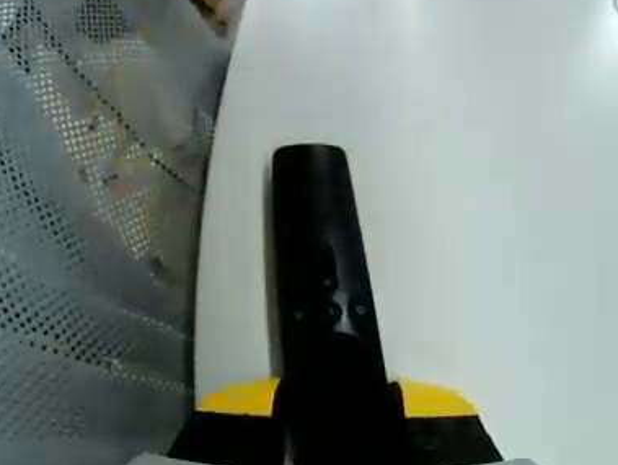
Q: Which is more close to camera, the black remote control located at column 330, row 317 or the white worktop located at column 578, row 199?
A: The black remote control.
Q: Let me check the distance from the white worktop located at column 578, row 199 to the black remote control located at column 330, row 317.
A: 16.4 centimeters.
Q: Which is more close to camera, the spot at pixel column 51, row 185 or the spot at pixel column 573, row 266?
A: The spot at pixel column 51, row 185.
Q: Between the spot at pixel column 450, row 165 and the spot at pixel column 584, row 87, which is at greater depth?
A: The spot at pixel column 584, row 87.
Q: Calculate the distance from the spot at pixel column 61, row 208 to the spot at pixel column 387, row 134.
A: 17.0 centimeters.
